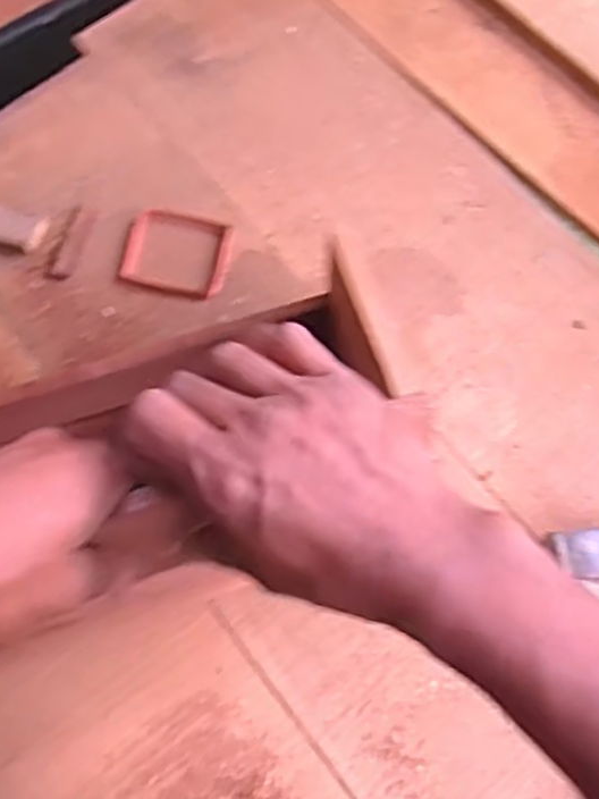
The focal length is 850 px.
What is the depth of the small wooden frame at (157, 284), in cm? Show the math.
Endpoints: (125, 240), (229, 266)
Real size ≈ 8.1 cm
Size in the image = √((229 − 125)² + (266 − 240)²) = 107 px
Distance from the camera = focal length × real size ÷ size in the image = 850 × 8.1 ÷ 107 = 64.3 cm
